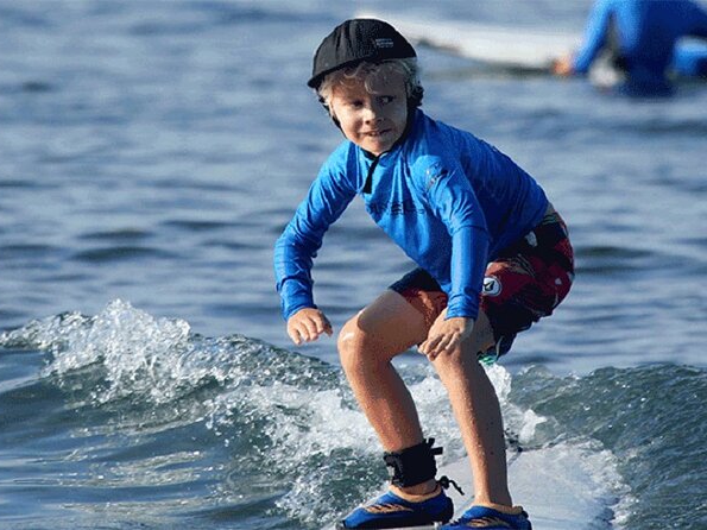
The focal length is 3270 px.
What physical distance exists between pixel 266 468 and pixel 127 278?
294 inches

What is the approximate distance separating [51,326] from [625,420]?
3.84m

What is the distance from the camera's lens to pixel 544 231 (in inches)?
405

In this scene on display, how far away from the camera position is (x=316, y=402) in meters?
13.8

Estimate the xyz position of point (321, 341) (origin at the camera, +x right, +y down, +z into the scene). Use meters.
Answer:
(-0.16, 0.39, 16.58)

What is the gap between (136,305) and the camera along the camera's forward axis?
18.4m

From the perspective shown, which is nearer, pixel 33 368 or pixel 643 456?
pixel 643 456

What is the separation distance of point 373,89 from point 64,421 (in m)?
4.70

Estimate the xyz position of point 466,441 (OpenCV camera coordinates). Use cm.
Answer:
(33, 51, 952)

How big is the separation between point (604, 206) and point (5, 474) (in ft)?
42.1

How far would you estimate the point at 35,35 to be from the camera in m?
46.3

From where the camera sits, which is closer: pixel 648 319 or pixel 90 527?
pixel 90 527

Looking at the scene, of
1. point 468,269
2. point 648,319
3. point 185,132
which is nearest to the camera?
point 468,269

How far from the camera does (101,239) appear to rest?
22020 millimetres

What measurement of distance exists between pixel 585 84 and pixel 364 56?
3023 cm

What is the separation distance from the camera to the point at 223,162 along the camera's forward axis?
2863 centimetres

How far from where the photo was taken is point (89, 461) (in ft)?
42.3

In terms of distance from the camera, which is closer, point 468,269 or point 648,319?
point 468,269

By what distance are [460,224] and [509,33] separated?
109 ft

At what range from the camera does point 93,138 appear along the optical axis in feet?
102

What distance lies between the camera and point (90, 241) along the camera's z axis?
21864mm

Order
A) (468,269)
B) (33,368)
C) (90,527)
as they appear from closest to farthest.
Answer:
1. (468,269)
2. (90,527)
3. (33,368)

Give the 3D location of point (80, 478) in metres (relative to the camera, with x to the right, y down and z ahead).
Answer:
(-1.04, 0.81, 12.47)
